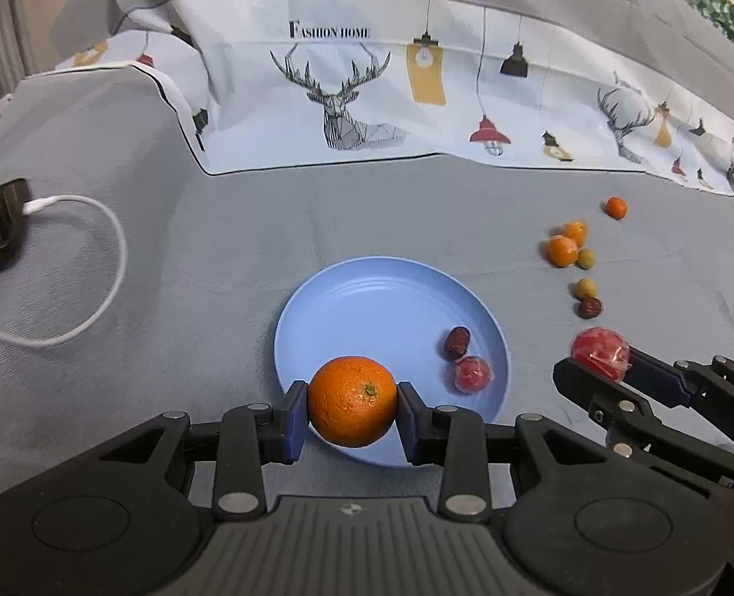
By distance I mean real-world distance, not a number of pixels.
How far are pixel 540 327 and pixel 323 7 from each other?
1.733ft

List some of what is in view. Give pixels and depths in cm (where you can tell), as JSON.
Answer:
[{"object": "dark red date", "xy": [456, 341], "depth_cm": 32.8}, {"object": "deer-print cover", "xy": [418, 85], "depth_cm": 54.4}, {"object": "small wrapped red fruit", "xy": [473, 375], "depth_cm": 30.1}, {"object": "white charging cable", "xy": [122, 249]}, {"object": "blue plate", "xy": [366, 309], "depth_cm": 34.8}]

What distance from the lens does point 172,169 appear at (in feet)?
1.167

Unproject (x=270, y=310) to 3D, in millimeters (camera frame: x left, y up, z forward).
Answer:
(86, -12, 336)

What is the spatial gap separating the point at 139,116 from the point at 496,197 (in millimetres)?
445

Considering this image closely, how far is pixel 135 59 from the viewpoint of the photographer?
0.332m

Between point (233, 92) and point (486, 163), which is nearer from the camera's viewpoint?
point (233, 92)

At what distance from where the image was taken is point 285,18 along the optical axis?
44.8cm

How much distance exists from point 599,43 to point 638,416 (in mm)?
748

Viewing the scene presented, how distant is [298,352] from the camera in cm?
30.6

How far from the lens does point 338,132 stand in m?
0.519

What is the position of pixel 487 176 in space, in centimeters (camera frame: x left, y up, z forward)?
(-17.5, 17.4, 52.1)

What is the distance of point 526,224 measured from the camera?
46.9 centimetres

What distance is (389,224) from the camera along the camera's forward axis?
1.419 feet

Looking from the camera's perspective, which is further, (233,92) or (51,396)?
(233,92)

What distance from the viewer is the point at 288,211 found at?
424 mm

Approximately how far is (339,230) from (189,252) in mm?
161

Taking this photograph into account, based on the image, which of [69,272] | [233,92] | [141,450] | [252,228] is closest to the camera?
[141,450]
